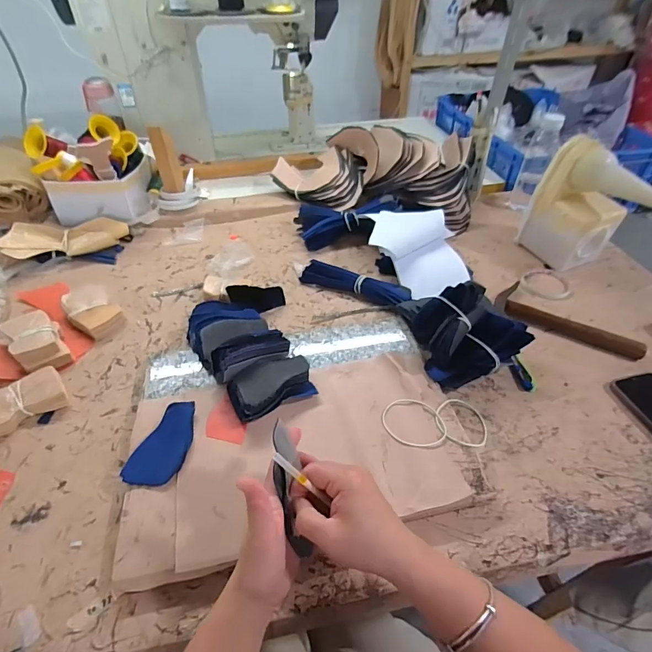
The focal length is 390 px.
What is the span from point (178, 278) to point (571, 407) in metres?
0.675

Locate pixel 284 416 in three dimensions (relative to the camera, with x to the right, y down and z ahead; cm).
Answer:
(-5.2, 11.5, 50.1)

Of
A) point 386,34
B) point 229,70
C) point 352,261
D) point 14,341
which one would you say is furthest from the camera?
point 386,34

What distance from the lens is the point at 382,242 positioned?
713 mm

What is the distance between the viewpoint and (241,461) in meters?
0.459

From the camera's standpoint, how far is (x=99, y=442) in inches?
19.68

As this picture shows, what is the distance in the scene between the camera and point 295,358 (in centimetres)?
53.9

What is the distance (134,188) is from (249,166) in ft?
1.006

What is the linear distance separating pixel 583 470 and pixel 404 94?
2062 millimetres

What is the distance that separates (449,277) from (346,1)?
82.32 inches

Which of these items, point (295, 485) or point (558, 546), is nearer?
point (295, 485)

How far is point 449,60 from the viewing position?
77.84 inches

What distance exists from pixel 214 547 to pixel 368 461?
0.184 metres

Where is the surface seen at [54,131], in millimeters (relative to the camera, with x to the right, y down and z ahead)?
(-673, -483, 978)

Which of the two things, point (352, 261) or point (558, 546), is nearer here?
point (558, 546)

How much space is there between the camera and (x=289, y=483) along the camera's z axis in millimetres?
365

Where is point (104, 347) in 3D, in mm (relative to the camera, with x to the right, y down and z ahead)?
(-346, 34, 617)

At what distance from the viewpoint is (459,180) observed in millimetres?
847

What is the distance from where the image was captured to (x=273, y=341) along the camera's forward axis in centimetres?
54.9

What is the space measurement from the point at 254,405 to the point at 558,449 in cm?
38.1

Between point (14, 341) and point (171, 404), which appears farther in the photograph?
point (14, 341)

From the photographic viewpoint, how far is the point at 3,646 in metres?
0.356

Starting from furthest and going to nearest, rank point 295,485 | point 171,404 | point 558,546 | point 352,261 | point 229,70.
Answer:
1. point 229,70
2. point 352,261
3. point 171,404
4. point 558,546
5. point 295,485
